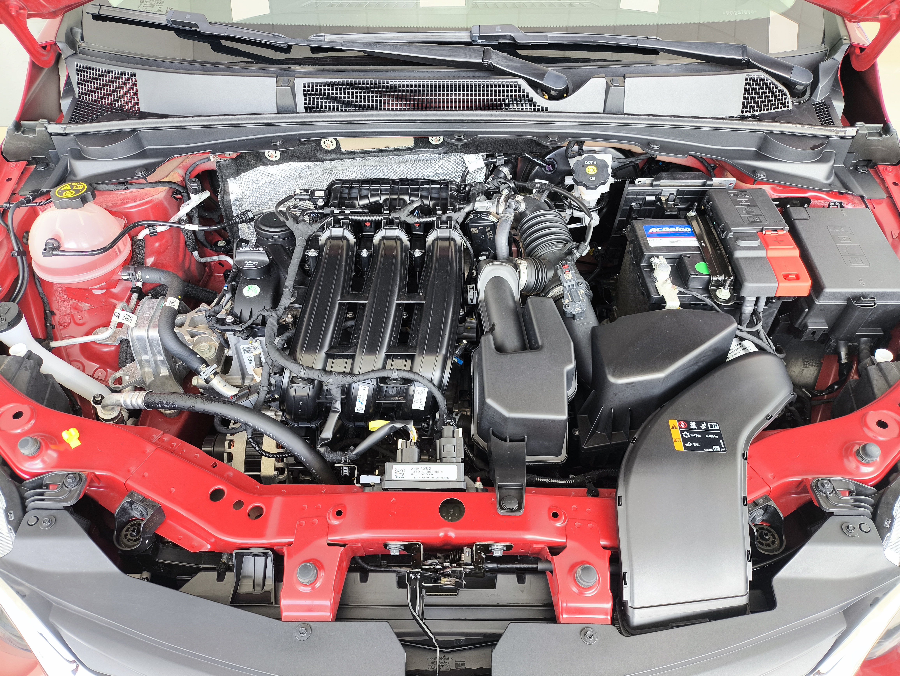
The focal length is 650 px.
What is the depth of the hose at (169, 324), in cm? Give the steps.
Edges: (145, 266), (223, 396)
True span ~ 25.0 cm
Apparent span = sqrt((223 - 145)**2 + (396 - 266)**2) = 152 px
Depth = focal length * true span / apparent span = 650 * 25.0 / 152 = 106.9 cm
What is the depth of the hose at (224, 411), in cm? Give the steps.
Edges: (104, 396), (334, 479)
True span ~ 37.1 cm
Apparent span = sqrt((334 - 104)**2 + (479 - 396)**2) = 245 px
Depth = focal length * true span / apparent span = 650 * 37.1 / 245 = 98.4 cm
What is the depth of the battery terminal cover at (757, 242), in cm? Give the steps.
Edges: (734, 189), (778, 296)
True span ~ 20.0 cm
Apparent span = sqrt((778 - 734)**2 + (296 - 189)**2) = 116 px
Depth = focal length * true span / apparent span = 650 * 20.0 / 116 = 112.1 cm
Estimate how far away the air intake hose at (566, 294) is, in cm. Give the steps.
Edges: (530, 195), (581, 381)
True span ~ 33.0 cm
Apparent span = sqrt((581 - 530)**2 + (381 - 195)**2) = 193 px
Depth = focal length * true span / apparent span = 650 * 33.0 / 193 = 111.1 cm
